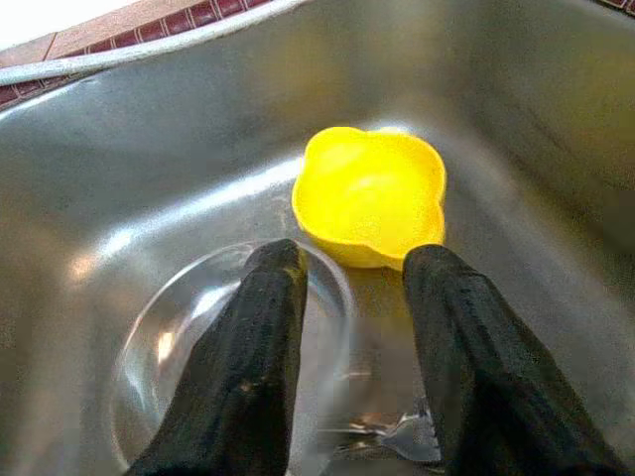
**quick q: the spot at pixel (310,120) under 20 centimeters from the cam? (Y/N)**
N

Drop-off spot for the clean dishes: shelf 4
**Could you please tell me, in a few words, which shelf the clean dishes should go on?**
Shelf 4

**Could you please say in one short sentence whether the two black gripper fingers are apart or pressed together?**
The two gripper fingers are apart.

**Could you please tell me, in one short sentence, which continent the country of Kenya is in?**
Kenya is in Africa.

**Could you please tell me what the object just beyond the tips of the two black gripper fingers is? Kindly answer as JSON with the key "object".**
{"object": "yellow bowl"}

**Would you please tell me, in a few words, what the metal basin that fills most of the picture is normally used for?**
Washing dishes

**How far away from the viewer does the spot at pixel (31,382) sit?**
around 25.8 centimeters

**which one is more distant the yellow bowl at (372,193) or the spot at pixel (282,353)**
the yellow bowl at (372,193)

